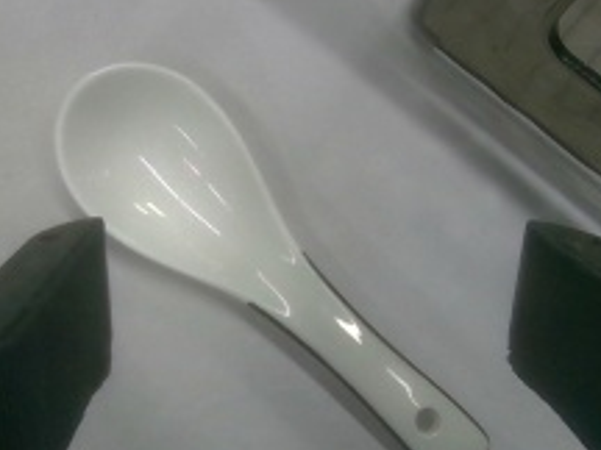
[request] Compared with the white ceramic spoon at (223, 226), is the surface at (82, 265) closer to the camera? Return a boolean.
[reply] true
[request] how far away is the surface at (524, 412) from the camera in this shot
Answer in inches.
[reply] Looks like 6.3 inches.
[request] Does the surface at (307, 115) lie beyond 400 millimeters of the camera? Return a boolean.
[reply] false
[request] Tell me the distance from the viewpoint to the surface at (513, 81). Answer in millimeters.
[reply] Somewhere near 163 millimeters.
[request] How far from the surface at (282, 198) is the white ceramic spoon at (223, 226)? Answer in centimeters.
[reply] ~2.3 centimeters
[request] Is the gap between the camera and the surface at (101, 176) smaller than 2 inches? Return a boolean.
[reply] false
